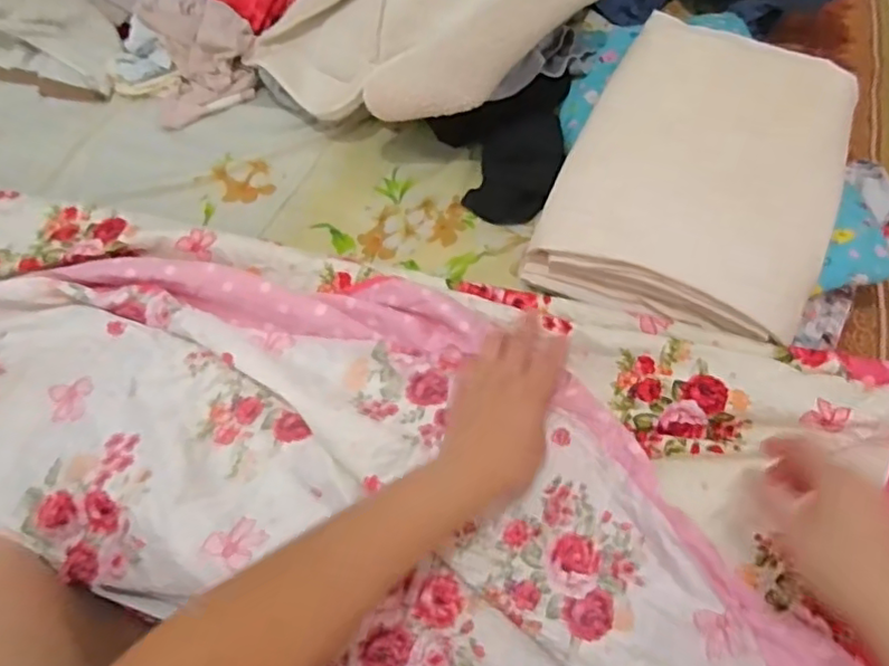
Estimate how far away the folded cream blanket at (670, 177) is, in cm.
64.2
